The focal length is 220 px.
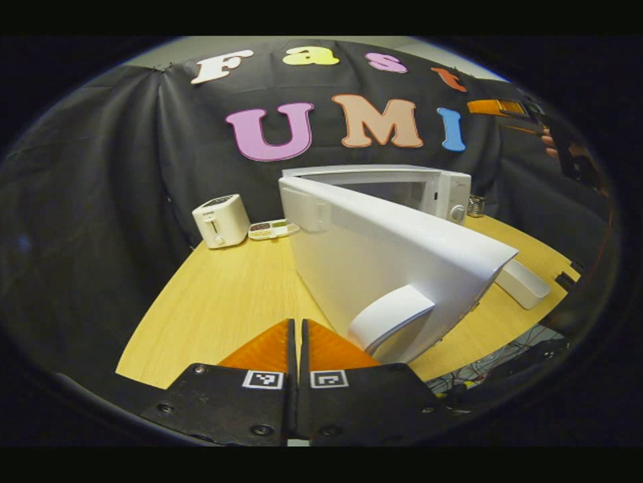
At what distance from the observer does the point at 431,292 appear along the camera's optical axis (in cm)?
10.3

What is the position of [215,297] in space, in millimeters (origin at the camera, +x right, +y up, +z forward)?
(-206, -125, 369)

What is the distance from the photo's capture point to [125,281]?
48.6 cm

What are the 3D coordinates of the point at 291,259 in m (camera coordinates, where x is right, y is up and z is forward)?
(-0.069, -0.049, 0.492)

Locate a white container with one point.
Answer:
[522, 283]

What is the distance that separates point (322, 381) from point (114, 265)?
2.520 ft

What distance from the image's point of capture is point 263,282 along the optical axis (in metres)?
0.412

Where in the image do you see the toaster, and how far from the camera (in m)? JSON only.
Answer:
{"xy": [220, 220], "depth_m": 0.546}

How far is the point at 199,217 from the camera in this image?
1.727 ft

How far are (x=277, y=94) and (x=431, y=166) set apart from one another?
673 mm

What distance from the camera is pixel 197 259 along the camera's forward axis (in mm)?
538

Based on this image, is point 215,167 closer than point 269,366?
No

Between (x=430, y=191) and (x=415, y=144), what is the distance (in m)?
0.432

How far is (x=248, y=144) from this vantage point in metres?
0.651

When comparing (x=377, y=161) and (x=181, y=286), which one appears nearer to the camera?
(x=181, y=286)

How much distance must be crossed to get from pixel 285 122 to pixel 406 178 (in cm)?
50.5

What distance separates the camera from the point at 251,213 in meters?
0.788

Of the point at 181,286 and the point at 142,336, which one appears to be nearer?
the point at 142,336

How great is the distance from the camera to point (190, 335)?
26.8 centimetres
